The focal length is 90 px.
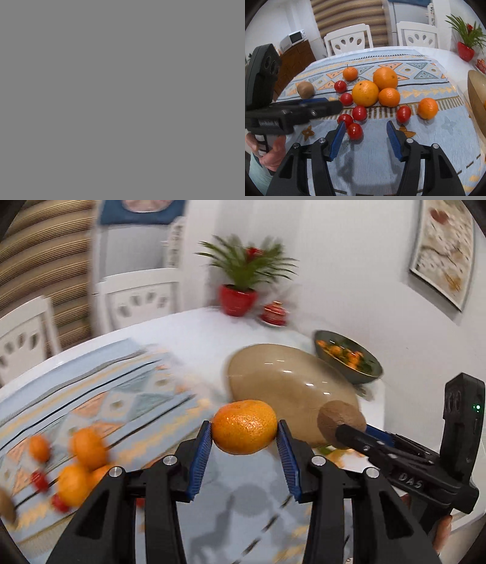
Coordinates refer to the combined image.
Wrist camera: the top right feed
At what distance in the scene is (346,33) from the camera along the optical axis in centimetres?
56.6

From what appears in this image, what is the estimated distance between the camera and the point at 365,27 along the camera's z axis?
0.54 m

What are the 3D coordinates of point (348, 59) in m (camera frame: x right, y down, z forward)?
(-0.081, -0.193, 0.411)

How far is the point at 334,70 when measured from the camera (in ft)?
1.12

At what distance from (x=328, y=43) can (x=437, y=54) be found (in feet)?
2.52

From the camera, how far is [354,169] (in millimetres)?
115

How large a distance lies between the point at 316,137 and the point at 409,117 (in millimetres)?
185

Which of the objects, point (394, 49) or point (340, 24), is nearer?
point (394, 49)

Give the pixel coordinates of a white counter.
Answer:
(445, 52)

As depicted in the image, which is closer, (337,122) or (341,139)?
(341,139)

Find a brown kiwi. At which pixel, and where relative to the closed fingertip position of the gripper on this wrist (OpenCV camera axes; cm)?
[305, 90], offset (-17.8, -6.5, 10.4)

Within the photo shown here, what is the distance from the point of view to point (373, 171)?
11.0cm

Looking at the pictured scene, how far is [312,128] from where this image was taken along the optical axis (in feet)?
0.59

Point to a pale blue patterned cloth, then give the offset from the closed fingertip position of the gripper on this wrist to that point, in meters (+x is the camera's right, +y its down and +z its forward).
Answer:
[430,134], offset (0.114, 0.025, -0.003)

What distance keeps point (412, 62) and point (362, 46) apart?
1.564 feet

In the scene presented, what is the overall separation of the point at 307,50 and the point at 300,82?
4.926ft

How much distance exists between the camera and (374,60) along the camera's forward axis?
1.080ft

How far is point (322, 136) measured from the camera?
6.51 inches

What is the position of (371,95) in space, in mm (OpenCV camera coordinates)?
(10, -7, 171)

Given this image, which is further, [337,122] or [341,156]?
[337,122]
